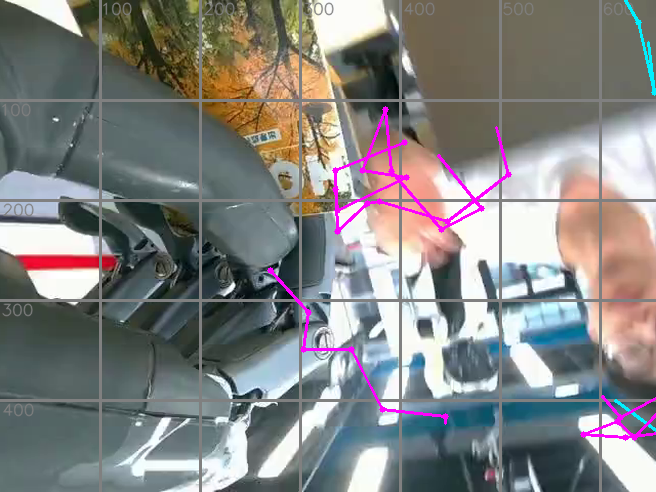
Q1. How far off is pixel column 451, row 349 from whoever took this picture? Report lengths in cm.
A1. Around 200.5 cm

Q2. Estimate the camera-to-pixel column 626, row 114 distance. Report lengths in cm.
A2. Around 23.2 cm

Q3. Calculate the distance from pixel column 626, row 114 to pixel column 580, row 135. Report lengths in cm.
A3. Around 2.2 cm

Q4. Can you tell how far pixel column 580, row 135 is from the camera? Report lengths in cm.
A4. Around 23.6 cm

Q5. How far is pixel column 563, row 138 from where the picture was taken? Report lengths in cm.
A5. Around 23.8 cm

